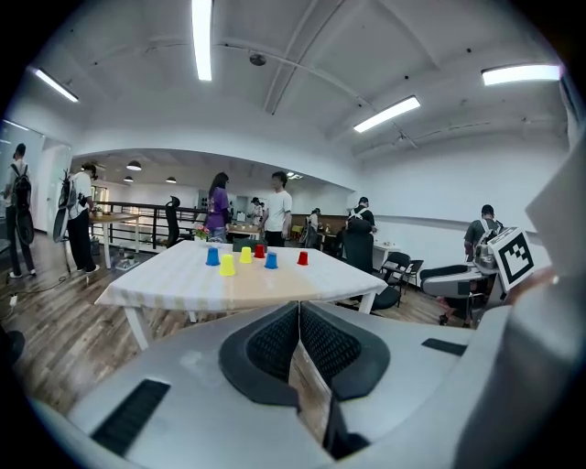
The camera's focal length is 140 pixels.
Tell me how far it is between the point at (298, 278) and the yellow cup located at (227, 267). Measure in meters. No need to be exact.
0.3 m
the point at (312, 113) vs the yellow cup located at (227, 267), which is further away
the point at (312, 113)
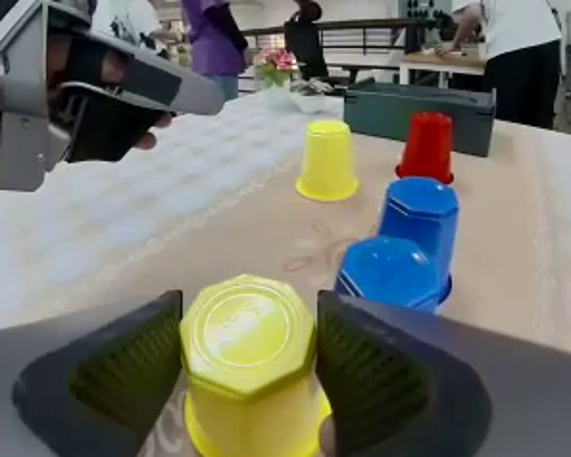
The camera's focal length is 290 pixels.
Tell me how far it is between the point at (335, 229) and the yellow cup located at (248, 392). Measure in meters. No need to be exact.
0.2 m
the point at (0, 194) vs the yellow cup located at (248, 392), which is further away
the point at (0, 194)
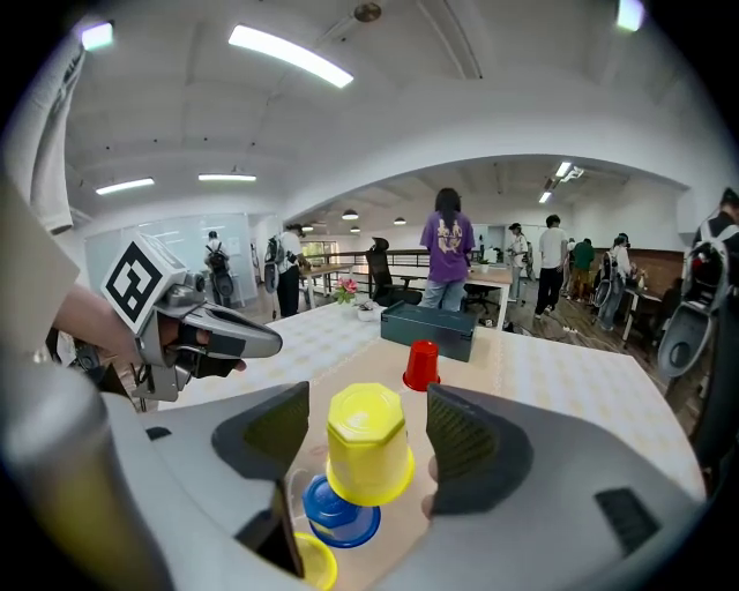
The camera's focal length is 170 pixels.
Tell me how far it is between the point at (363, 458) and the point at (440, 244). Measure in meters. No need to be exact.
1.5 m
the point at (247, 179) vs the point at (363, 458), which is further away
the point at (247, 179)
